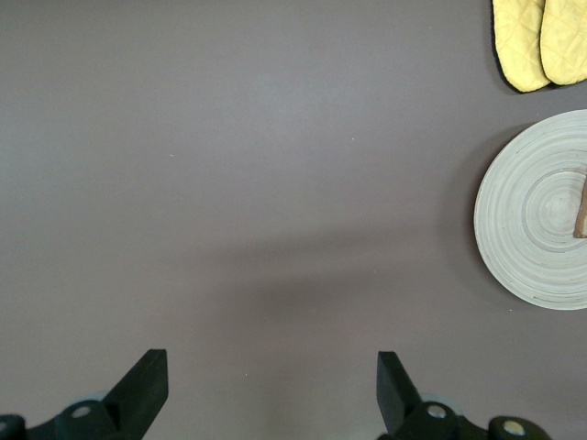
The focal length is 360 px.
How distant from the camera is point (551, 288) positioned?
21.50 inches

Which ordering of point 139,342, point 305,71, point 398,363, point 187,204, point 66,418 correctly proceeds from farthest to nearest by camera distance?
point 139,342 > point 187,204 > point 305,71 > point 398,363 > point 66,418

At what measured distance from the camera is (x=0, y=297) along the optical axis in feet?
1.92

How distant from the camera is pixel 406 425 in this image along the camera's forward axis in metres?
0.10

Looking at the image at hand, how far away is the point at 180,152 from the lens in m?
0.54

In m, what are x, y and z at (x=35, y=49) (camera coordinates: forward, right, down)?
(0.523, -0.387, -0.259)

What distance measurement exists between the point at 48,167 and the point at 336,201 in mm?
453

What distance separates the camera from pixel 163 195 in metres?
0.56

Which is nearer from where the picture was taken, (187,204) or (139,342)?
(187,204)

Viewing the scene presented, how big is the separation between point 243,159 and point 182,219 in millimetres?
136

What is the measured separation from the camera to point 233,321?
0.59 metres

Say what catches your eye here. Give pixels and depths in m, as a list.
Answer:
- plate (536, 210): 0.537 m
- mitts (541, 41): 0.490 m

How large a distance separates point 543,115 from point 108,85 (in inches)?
25.77

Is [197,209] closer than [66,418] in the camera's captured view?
No

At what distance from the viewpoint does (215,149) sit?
54.2cm

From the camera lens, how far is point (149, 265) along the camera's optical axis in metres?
0.57

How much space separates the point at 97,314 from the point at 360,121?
0.53 m

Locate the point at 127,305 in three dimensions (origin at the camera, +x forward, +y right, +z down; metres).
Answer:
(0.585, -0.280, 0.135)
